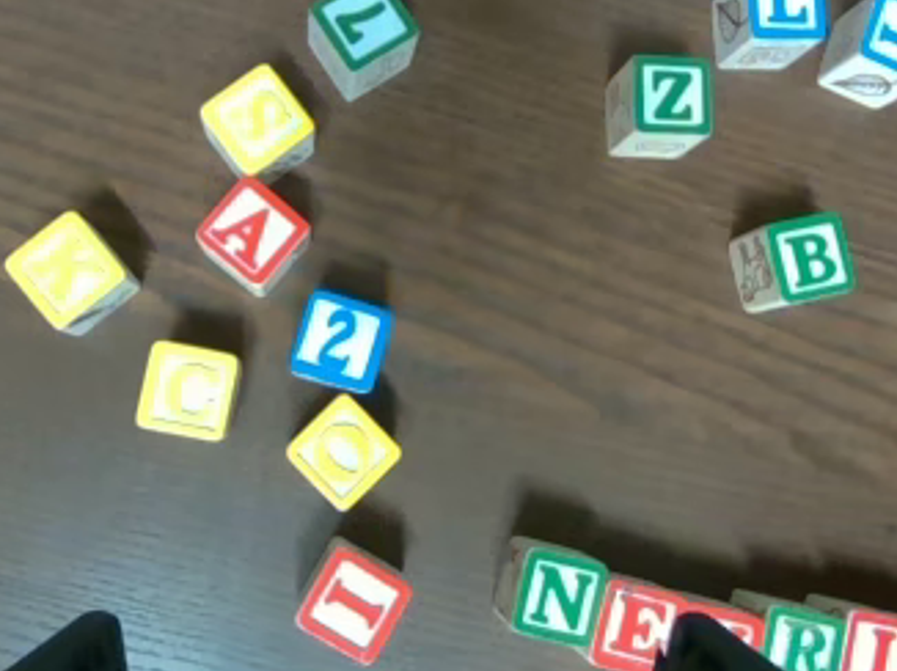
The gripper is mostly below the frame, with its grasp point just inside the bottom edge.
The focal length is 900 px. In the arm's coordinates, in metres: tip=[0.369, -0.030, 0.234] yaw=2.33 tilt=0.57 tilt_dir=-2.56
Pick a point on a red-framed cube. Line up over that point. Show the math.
Red-framed cube: at (254, 235)
Spot straight below the gripper: (307, 506)
Gap right in the picture ≈ -0.021 m
Gap up in the picture ≈ 0.094 m
Picture right, in the arm's axes = (cos(yaw), sin(yaw)) = (cos(2.33), sin(2.33)) = (-0.688, 0.725)
Picture up, in the arm's axes = (-sin(yaw), cos(yaw)) = (-0.725, -0.688)
Move = gap right × picture right + gap up × picture up = -0.021 × (-0.688, 0.725) + 0.094 × (-0.725, -0.688) = (-0.054, -0.080) m
New position = tip + move = (0.369, -0.030) + (-0.054, -0.080) = (0.315, -0.110) m
Length of the move = √((-0.054)² + (-0.080)²) = 0.097 m
Lined up before moving (within 0.02 m)? 0.097 ≥ 0.02, so no
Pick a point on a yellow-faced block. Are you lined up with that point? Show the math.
Yellow-faced block: at (345, 455)
Spot straight below the gripper: (307, 506)
Gap right in the picture ≈ 0.012 m
Gap up in the picture ≈ 0.019 m
Picture right, in the arm's axes = (cos(yaw), sin(yaw)) = (cos(2.33), sin(2.33)) = (-0.688, 0.725)
Picture up, in the arm's axes = (-sin(yaw), cos(yaw)) = (-0.725, -0.688)
Move = gap right × picture right + gap up × picture up = 0.012 × (-0.688, 0.725) + 0.019 × (-0.725, -0.688) = (-0.022, -0.004) m
New position = tip + move = (0.369, -0.030) + (-0.022, -0.004) = (0.347, -0.034) m
Length of the move = √((-0.022)² + (-0.004)²) = 0.022 m
Lined up (within 0.02 m)? 0.022 ≥ 0.02, so no
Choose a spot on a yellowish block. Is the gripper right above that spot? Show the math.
Yellowish block: at (254, 116)
Spot straight below the gripper: (307, 506)
Gap right in the picture ≈ -0.023 m
Gap up in the picture ≈ 0.136 m
Picture right, in the arm's axes = (cos(yaw), sin(yaw)) = (cos(2.33), sin(2.33)) = (-0.688, 0.725)
Picture up, in the arm's axes = (-sin(yaw), cos(yaw)) = (-0.725, -0.688)
Move = gap right × picture right + gap up × picture up = -0.023 × (-0.688, 0.725) + 0.136 × (-0.725, -0.688) = (-0.083, -0.110) m
New position = tip + move = (0.369, -0.030) + (-0.083, -0.110) = (0.286, -0.140) m
Length of the move = √((-0.083)² + (-0.110)²) = 0.138 m
Lined up (within 0.02 m)? 0.138 ≥ 0.02, so no
